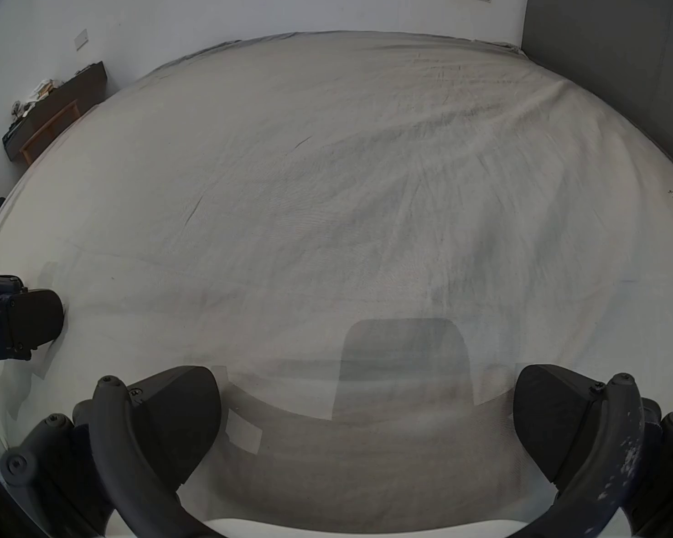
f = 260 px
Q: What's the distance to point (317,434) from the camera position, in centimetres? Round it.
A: 8 cm
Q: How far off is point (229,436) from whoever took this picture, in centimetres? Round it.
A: 8 cm
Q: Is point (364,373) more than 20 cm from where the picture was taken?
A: no
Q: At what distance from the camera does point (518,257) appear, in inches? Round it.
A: 4 in
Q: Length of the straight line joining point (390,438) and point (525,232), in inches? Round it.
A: 5 in
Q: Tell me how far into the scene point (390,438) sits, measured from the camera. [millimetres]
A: 72 mm
